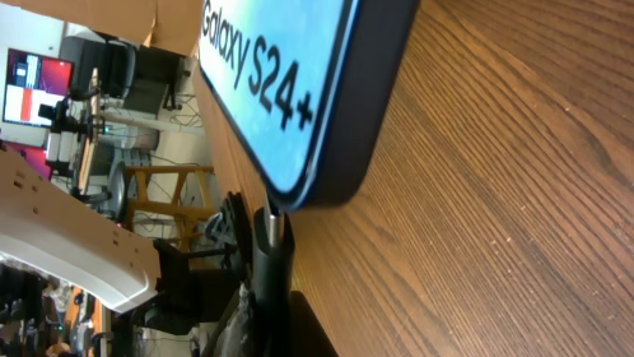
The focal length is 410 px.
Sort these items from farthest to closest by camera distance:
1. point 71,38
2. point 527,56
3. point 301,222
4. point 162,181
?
1. point 71,38
2. point 162,181
3. point 301,222
4. point 527,56

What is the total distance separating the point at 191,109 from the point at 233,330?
143.00 inches

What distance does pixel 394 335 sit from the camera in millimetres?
349

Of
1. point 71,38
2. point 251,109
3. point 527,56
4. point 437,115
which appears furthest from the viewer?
point 71,38

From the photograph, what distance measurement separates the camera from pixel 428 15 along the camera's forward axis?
1.176 feet

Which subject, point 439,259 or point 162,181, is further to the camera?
point 162,181

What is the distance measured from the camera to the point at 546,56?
0.274m

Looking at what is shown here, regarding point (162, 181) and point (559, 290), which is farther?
point (162, 181)

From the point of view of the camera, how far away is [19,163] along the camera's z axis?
302 mm

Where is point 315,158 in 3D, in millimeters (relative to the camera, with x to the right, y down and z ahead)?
(0, -2, 45)

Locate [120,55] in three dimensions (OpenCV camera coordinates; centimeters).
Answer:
(-169.8, -106.0, 337.7)

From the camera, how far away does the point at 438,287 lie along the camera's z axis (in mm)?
320

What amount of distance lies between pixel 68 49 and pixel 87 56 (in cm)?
17.6

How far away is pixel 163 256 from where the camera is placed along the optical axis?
1.436 ft

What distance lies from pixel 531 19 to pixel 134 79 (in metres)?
3.675

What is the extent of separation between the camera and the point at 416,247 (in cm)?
34.1

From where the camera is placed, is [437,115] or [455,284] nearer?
[455,284]

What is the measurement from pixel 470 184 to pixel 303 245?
0.700 feet

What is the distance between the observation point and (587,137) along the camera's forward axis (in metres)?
0.251

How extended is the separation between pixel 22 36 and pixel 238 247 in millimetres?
3673

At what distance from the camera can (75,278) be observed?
1.194 feet

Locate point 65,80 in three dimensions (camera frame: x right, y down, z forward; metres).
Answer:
(-1.623, -0.627, 2.497)
